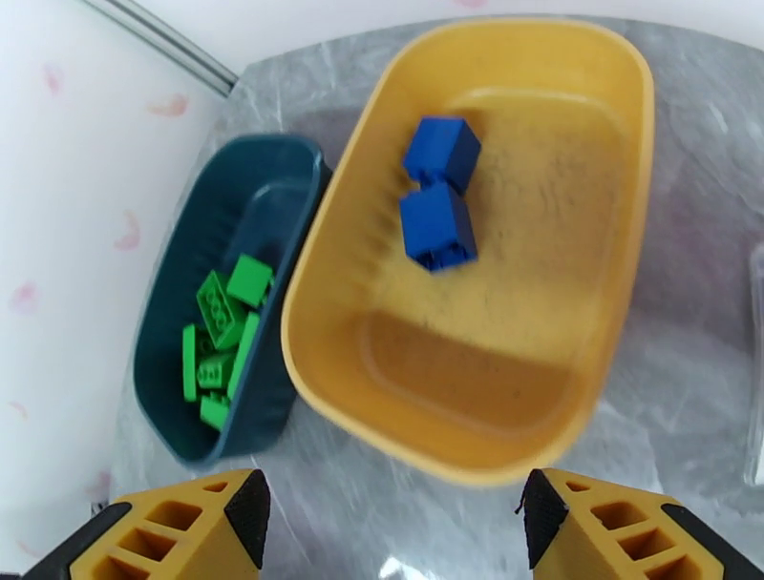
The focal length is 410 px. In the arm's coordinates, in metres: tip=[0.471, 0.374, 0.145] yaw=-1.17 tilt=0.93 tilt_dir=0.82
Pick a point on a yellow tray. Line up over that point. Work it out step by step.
Yellow tray: pixel (592, 315)
Where the gripper would land: (479, 466)
Offset right in the picture ~ 0.050 m
Offset up in the picture ~ 0.068 m
Picture right, in the arm's axes = (cos(yaw), sin(yaw)) = (cos(-1.17), sin(-1.17)) = (0.390, -0.921)
Picture up, in the arm's axes = (-sin(yaw), cos(yaw)) = (0.921, 0.390)
Move = offset right * picture right + offset up * picture up = 0.050 * (0.390, -0.921) + 0.068 * (0.921, 0.390) = (0.082, -0.020) m
Target = tip + move = (0.471, 0.374) + (0.082, -0.020) = (0.553, 0.354) m
Distance to move = sqrt(0.082**2 + (-0.020)**2) = 0.084 m
Already lined up (within 0.02 m)? 0.084 >= 0.02, so no
